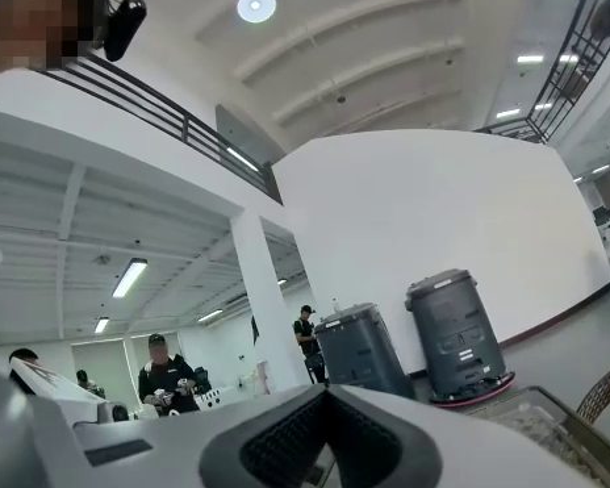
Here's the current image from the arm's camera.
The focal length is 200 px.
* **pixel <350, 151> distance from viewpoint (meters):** 2.69
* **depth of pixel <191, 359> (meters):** 4.98
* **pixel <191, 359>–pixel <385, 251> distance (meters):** 6.17
